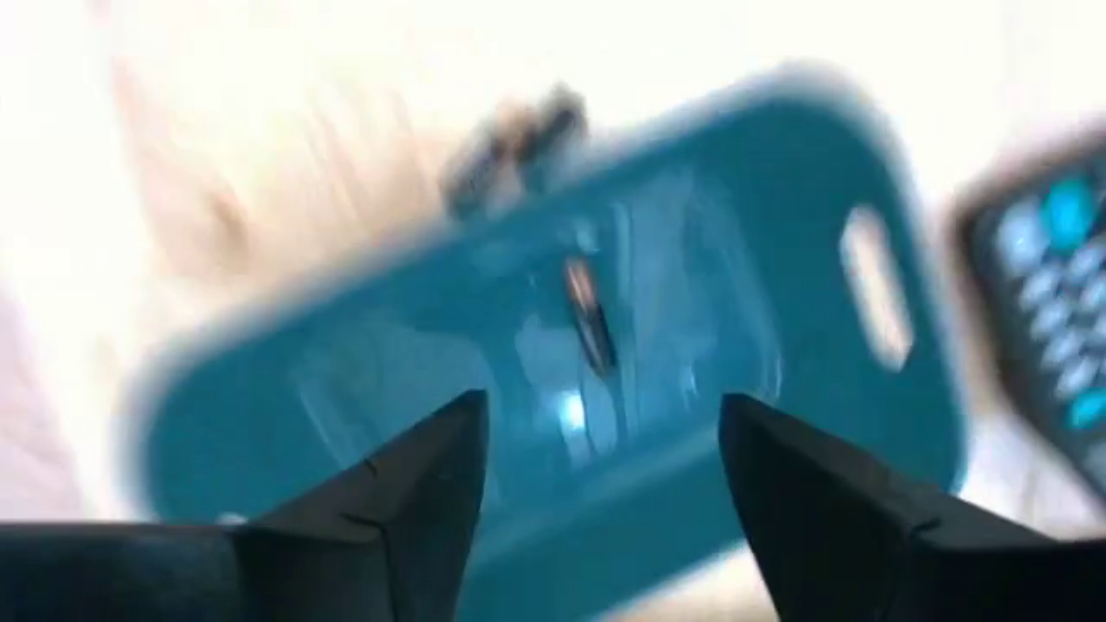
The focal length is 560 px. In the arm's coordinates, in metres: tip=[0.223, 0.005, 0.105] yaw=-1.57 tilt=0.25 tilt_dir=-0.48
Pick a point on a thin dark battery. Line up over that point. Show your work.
Thin dark battery: pixel (588, 315)
Spot straight below the gripper: (551, 325)
Error right in the picture ~ 0.014 m
Error up in the picture ~ 0.004 m
Picture right, in the arm's axes = (cos(yaw), sin(yaw)) = (cos(-1.57), sin(-1.57)) = (0.001, -1.000)
Picture up, in the arm's axes = (-sin(yaw), cos(yaw)) = (1.000, 0.001)
Move = error right * picture right + error up * picture up = 0.014 * (0.001, -1.000) + 0.004 * (1.000, 0.001) = (0.004, -0.014) m
Goal = tip + move = (0.223, 0.005) + (0.004, -0.014) = (0.227, -0.009) m
Distance to move = sqrt(0.004**2 + (-0.014)**2) = 0.015 m
Lined up already (within 0.02 m)? 0.015 < 0.02, so yes
